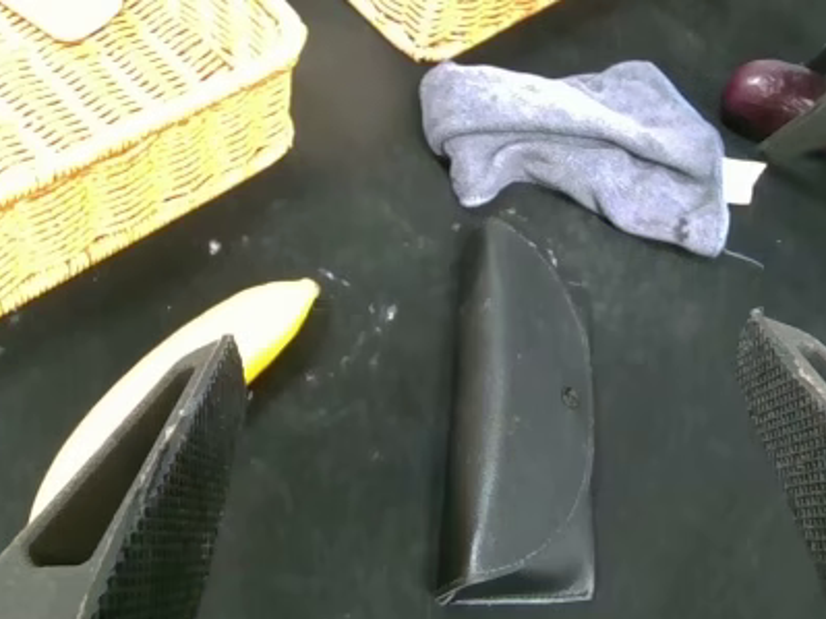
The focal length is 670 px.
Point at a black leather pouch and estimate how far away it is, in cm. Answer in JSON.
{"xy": [516, 545], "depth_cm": 26.2}
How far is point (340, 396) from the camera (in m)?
0.306
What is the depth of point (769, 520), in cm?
33.1
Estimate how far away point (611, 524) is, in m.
0.311
